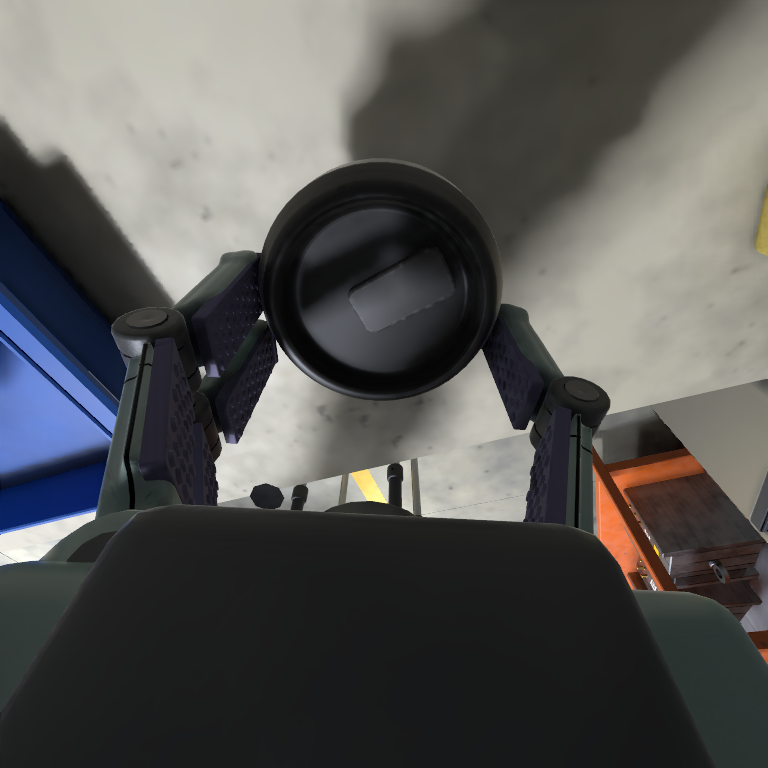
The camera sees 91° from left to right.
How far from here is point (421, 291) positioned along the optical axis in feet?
0.40

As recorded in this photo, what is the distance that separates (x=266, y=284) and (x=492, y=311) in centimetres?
7.2

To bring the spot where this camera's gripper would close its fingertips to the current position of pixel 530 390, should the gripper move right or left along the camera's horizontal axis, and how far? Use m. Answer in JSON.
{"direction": "right", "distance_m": 0.042}

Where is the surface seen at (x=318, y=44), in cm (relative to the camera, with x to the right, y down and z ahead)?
(-2.6, -13.7, 15.2)

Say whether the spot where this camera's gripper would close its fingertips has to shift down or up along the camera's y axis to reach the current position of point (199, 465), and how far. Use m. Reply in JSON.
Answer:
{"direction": "down", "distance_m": 0.036}

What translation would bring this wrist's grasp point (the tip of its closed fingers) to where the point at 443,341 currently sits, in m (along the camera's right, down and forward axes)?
(0.024, 0.001, 0.005)

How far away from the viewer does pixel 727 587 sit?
1.39m

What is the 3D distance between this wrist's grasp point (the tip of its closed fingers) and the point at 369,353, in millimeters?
10

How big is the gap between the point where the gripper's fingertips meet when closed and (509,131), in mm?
118

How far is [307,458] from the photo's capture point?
298 millimetres

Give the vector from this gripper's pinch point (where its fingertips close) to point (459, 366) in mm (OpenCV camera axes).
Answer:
(29, 10, 1)

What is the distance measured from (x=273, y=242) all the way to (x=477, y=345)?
0.238ft

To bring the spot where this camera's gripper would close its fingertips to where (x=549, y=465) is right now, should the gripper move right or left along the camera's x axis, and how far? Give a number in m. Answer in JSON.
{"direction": "right", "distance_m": 0.037}

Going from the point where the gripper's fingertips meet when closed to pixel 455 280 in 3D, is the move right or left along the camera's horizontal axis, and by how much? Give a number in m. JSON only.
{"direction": "right", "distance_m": 0.026}

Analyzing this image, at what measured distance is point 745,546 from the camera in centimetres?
112.7

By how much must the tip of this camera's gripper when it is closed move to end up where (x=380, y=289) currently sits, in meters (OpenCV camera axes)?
(0.001, -0.014, -0.009)

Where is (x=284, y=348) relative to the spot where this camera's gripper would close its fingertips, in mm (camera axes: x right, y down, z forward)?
(-32, 4, -2)

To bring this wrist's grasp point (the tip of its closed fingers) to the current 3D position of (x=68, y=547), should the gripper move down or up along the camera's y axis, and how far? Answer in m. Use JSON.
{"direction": "down", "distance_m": 0.036}

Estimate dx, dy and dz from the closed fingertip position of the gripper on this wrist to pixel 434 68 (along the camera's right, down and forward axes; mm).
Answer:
(23, -114, 24)

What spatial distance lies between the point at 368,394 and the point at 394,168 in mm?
74
